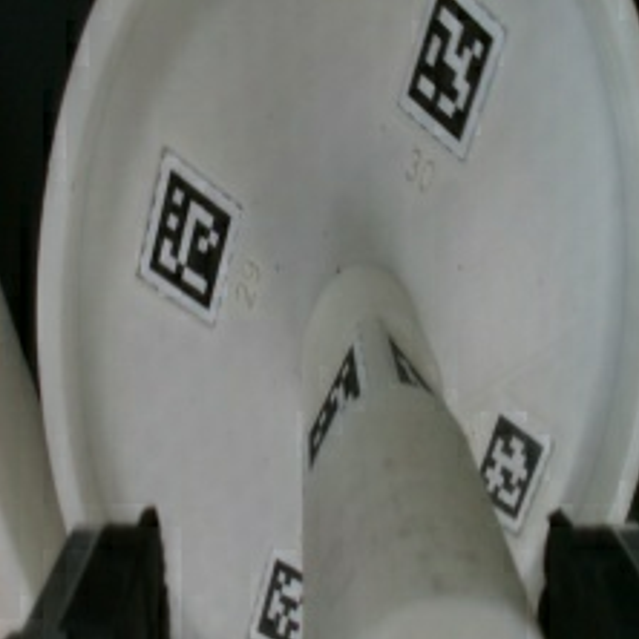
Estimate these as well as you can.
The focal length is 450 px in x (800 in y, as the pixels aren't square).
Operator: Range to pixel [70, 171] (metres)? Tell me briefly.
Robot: Pixel [70, 171] sits 0.127 metres from the camera.
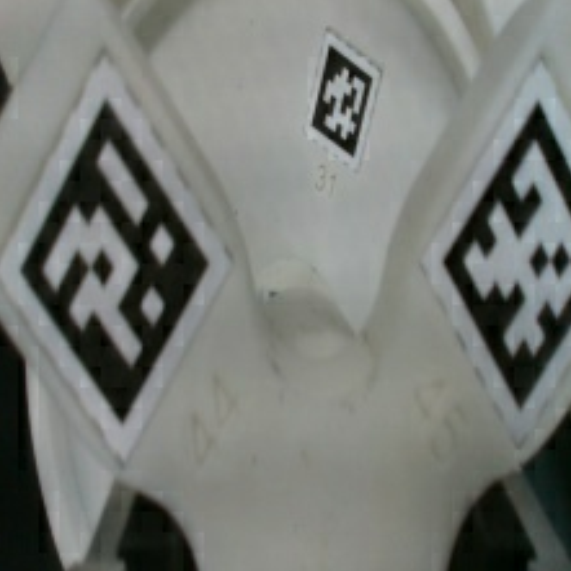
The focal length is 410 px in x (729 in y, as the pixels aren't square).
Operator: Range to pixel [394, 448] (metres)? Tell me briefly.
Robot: Pixel [394, 448] sits 0.060 metres from the camera.
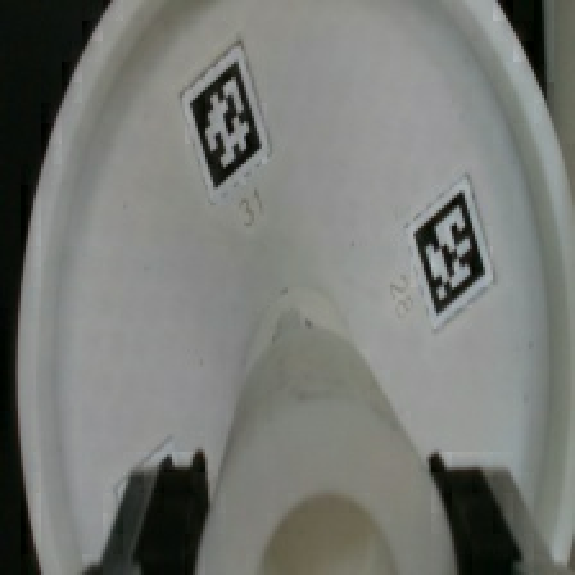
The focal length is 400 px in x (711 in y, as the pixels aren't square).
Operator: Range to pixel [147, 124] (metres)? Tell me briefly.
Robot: Pixel [147, 124] sits 0.177 metres from the camera.
